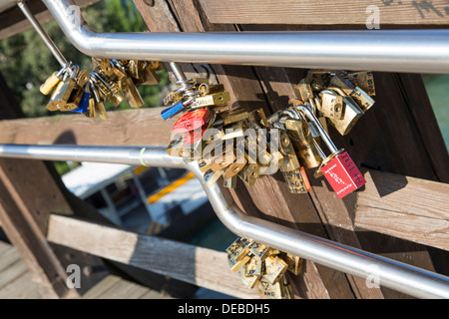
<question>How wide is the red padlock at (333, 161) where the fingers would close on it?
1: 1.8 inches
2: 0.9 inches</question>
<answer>1</answer>
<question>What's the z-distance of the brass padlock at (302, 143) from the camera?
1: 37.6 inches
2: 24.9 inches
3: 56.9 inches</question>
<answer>1</answer>
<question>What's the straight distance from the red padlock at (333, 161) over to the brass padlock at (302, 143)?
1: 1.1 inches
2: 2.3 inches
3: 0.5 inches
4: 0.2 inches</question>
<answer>2</answer>
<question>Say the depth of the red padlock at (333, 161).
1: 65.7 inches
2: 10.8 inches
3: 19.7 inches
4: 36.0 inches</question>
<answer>4</answer>
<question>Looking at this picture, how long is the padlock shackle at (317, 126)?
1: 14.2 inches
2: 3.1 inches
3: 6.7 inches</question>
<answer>2</answer>
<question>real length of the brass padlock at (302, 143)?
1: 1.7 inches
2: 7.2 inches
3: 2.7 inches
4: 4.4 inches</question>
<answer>3</answer>
